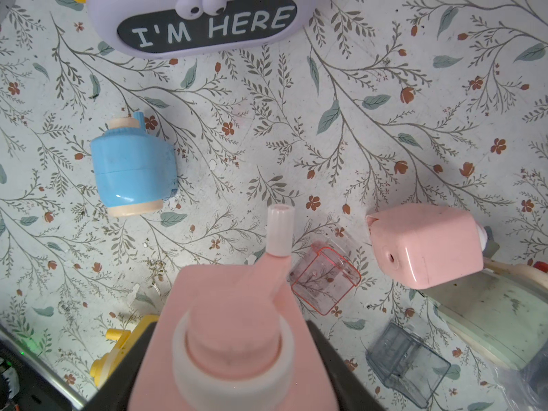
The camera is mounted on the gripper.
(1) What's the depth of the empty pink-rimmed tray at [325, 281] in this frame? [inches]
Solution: 11.5 in.
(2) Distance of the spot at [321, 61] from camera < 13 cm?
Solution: No.
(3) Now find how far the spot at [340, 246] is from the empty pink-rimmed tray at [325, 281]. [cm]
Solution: Roughly 4.5 cm.
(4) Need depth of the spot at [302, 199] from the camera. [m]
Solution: About 0.279 m.
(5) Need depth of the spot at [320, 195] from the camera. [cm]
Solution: Looks like 28.1 cm.
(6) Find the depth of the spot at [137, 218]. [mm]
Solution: I'd say 254 mm.
